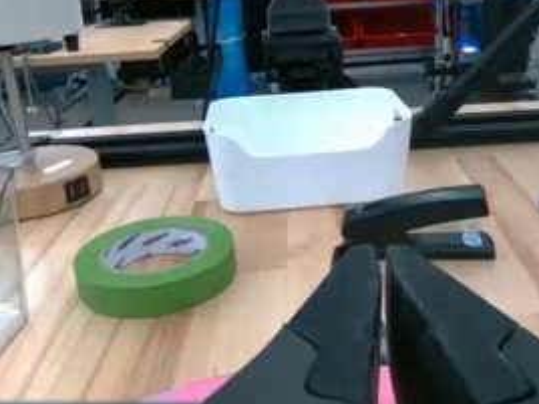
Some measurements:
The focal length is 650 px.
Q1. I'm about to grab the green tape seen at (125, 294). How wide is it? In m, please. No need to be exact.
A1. 0.11 metres.

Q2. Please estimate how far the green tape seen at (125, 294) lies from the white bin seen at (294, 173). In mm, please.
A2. 206 millimetres.

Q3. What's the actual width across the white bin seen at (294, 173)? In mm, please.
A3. 185 millimetres.

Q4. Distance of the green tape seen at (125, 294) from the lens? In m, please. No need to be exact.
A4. 0.45 metres.

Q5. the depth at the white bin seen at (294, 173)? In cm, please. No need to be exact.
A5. 60 centimetres.

